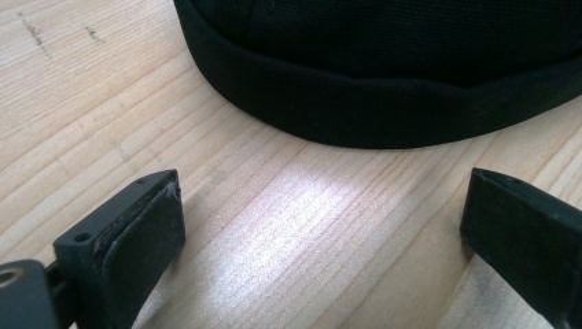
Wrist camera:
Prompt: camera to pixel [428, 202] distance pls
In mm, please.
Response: 110 millimeters

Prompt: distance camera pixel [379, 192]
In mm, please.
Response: 113 millimeters

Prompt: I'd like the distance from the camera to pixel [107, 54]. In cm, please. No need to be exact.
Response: 15 centimeters

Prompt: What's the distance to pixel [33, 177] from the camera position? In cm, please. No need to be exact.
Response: 12 centimeters

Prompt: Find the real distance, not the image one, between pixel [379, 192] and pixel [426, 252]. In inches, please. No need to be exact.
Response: 1 inch

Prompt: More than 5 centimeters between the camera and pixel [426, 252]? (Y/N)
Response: Y

